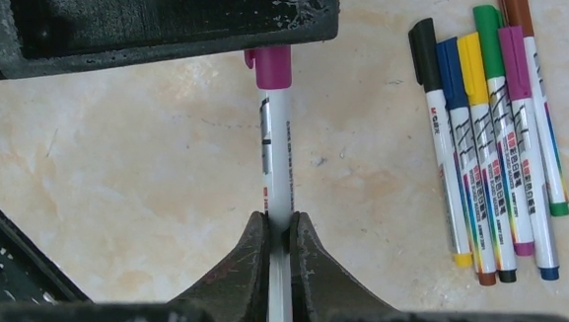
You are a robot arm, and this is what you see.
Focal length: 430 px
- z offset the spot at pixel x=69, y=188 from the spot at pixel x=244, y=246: 18 centimeters
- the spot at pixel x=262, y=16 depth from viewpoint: 11 centimeters
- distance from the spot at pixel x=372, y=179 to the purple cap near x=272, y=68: 14 centimeters
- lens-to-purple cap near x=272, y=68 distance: 13 centimeters
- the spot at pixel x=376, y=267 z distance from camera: 25 centimeters
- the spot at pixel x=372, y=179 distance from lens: 25 centimeters
